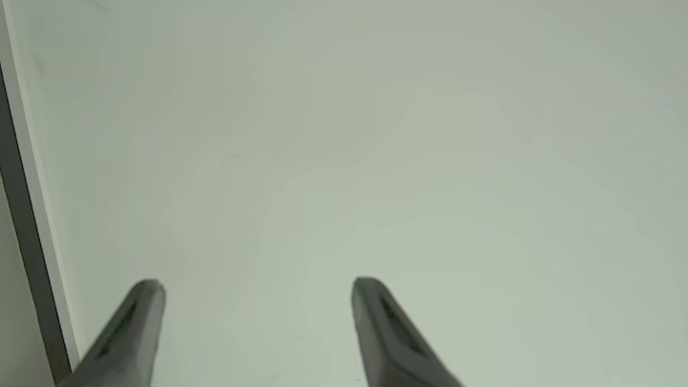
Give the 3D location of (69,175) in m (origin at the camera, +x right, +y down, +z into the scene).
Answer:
(-0.429, -0.033, 0.676)

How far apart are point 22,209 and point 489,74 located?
0.73 metres

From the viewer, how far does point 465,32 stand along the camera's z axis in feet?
2.18

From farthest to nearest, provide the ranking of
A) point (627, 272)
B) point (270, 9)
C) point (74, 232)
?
point (627, 272)
point (74, 232)
point (270, 9)

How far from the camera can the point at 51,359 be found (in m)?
0.78

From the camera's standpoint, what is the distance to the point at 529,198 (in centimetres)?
74.5

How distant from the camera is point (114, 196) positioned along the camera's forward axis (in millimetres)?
694

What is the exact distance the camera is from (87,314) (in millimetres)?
761

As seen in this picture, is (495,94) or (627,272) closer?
(495,94)

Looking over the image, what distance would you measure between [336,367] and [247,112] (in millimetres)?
476

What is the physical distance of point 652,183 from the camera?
29.35 inches

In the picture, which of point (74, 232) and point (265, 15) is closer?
point (265, 15)

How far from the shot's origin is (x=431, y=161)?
717 millimetres

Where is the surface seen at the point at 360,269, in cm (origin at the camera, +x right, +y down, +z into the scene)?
(2.5, 12.2, 76.3)

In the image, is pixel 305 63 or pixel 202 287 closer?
pixel 305 63

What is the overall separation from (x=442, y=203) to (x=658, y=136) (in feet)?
0.95

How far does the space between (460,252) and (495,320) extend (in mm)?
147

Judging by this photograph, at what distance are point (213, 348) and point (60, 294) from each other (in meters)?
0.29

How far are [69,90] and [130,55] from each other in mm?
108

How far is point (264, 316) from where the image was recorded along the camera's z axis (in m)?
0.79

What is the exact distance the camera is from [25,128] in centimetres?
63.8

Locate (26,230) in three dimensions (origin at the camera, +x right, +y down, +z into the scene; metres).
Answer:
(-0.527, 0.055, 0.693)

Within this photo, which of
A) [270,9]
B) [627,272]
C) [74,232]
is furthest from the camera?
[627,272]
